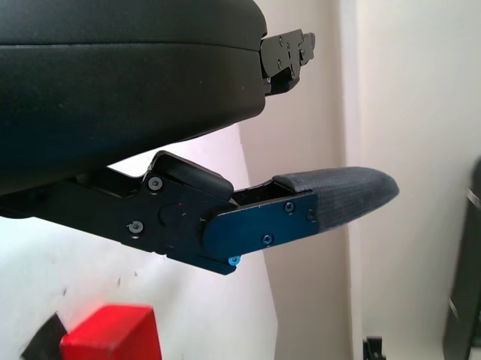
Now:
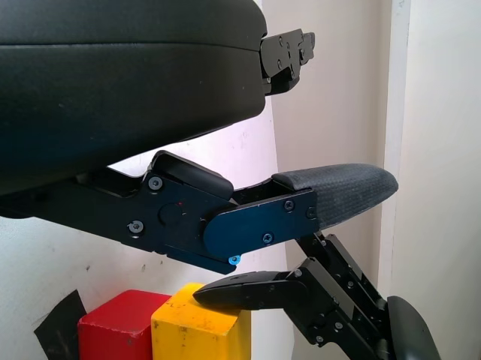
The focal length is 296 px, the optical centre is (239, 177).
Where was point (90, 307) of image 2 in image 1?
[70, 327]
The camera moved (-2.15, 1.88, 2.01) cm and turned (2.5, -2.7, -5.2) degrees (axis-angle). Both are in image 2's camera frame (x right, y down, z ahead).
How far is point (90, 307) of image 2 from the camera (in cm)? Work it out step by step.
Match in image 1: (70, 327)
Lens distortion: small
With the camera's turn undone = (70, 327) rotated by (-2.5, 2.7, 5.2) degrees = (71, 324)
Shift in x = 71 - 90 = -19 px
Pixels from centre = 71 - 239 = -168 px
Depth = (focal length * move right - pixels from centre * move ahead) / shift = (296 * (-2.15) - (-168) * 2.01) / (-19) = (-636.4 - (-337.68)) / (-19) = -298.72 / (-19) = 15.7 cm
